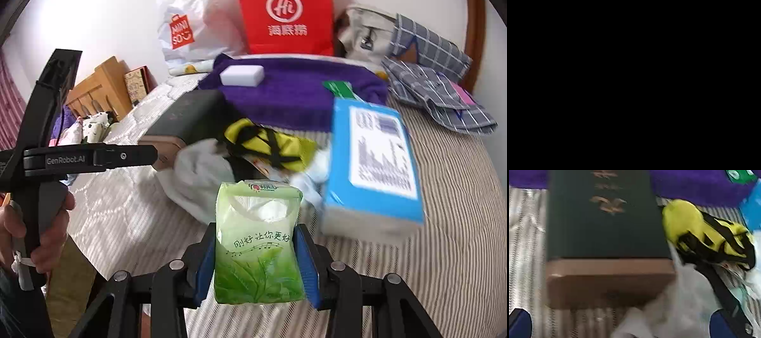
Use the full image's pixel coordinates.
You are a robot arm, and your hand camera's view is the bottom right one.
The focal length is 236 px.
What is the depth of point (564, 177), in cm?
15.0
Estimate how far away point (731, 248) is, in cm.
18.9
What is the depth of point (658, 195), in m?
0.249
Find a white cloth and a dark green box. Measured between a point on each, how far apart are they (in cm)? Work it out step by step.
White cloth: at (671, 317), depth ≈ 14.8 cm
Dark green box: at (599, 210), depth ≈ 14.2 cm
Offset in the image plane ≈ 8.4 cm
Depth offset = 14.8 − 14.2 = 0.6 cm
Distance = √(offset in the image plane² + depth offset²) = √(8.4² + 0.6²) = 8.4 cm
